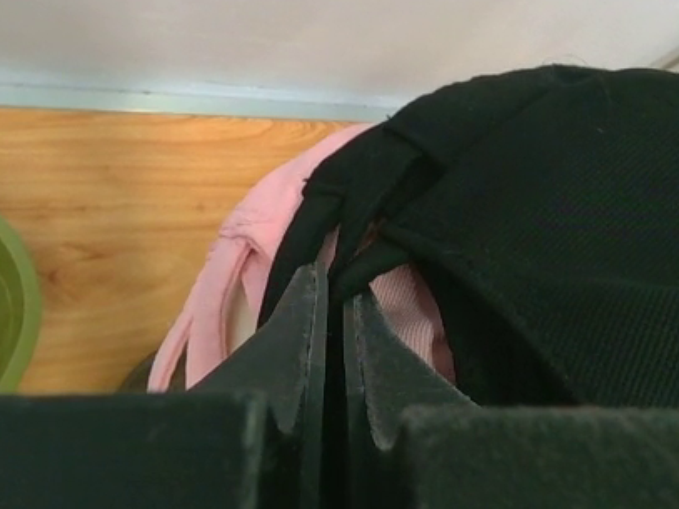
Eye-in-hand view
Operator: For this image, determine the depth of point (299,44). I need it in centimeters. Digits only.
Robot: 61
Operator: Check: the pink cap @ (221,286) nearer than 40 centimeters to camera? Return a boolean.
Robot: True
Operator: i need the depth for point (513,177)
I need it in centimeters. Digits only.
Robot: 14
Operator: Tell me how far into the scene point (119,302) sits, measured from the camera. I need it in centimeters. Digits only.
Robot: 55
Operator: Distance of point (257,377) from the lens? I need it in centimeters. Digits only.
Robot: 9
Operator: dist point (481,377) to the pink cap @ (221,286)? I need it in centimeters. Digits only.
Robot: 7
